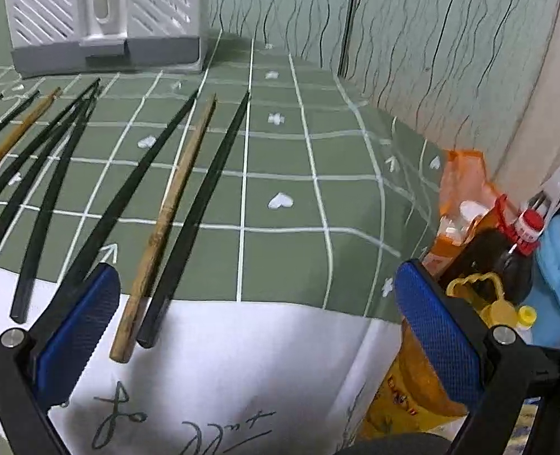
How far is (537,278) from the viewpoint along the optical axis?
50.4cm

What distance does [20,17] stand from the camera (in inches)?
9.49

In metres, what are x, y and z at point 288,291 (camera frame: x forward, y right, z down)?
(0.170, 0.004, 0.032)

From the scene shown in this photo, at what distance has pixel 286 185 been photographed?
0.224 meters

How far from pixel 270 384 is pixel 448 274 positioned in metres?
0.470

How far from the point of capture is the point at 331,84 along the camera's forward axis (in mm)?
343

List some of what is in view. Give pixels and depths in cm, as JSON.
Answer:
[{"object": "wooden chopstick", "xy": [165, 218], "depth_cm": 18.9}, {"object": "black chopstick", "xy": [199, 208], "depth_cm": 20.0}, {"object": "orange bag", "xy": [464, 195], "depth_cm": 60.9}, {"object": "dark bottle", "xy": [510, 251], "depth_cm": 44.0}]

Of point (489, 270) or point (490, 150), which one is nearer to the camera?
point (489, 270)

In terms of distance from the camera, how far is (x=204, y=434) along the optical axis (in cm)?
12.2

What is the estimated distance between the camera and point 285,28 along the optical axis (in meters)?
0.586

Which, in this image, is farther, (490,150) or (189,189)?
(490,150)

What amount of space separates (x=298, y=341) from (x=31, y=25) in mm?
402

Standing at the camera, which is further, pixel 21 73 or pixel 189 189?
pixel 21 73

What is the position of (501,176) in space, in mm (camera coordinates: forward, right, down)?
(692, 537, -98)

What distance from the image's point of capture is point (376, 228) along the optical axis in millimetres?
218

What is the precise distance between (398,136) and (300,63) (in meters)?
0.165

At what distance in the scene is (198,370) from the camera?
13.6cm

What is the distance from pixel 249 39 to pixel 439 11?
1.218 feet
